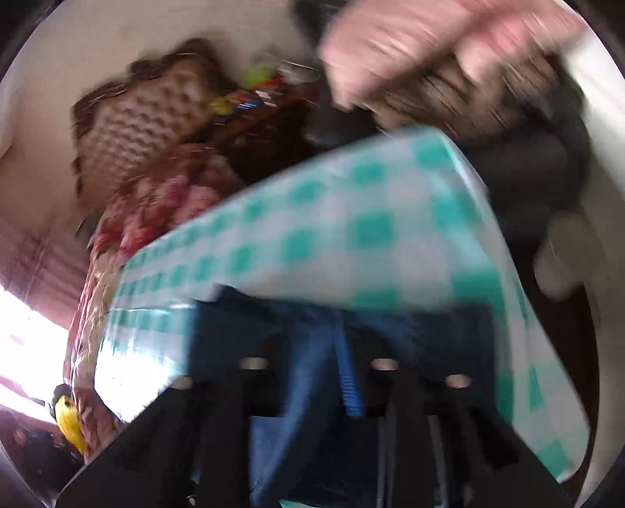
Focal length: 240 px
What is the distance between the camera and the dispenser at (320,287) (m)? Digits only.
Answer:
Not visible
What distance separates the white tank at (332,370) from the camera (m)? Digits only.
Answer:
Not in view
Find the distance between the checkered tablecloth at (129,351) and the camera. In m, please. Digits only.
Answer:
0.478
